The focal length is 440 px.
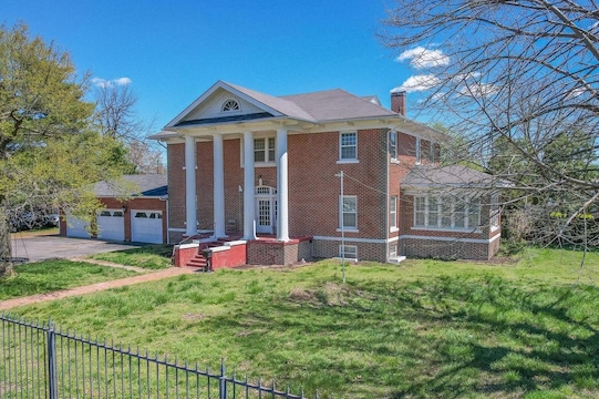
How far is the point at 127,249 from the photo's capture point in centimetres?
2451

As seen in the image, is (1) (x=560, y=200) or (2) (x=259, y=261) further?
(2) (x=259, y=261)

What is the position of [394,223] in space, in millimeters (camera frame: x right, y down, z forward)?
(4525, 1133, 20878)

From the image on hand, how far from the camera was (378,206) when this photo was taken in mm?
19471

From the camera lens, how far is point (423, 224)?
2143cm

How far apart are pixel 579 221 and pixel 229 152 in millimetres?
18582

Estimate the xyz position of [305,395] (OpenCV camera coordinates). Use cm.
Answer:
(8, 275, 618)

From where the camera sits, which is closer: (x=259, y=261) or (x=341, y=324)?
(x=341, y=324)

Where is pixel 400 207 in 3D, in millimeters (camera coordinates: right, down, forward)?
(4948, 411, 21585)

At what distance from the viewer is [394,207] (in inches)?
820

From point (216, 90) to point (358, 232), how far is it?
9324mm

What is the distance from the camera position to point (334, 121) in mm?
19744

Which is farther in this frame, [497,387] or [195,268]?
[195,268]

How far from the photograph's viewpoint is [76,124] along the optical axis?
16.3 metres

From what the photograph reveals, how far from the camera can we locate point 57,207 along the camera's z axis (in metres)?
14.5

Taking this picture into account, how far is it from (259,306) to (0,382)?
5.67m

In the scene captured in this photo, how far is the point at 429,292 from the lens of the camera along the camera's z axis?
12691mm

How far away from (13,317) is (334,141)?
612 inches

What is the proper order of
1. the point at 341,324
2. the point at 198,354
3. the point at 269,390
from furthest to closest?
the point at 341,324
the point at 198,354
the point at 269,390

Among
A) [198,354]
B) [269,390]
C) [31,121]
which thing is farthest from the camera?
[31,121]

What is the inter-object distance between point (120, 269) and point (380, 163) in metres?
11.7

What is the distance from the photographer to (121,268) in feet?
60.4

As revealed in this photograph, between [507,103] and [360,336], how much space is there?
4.98 m
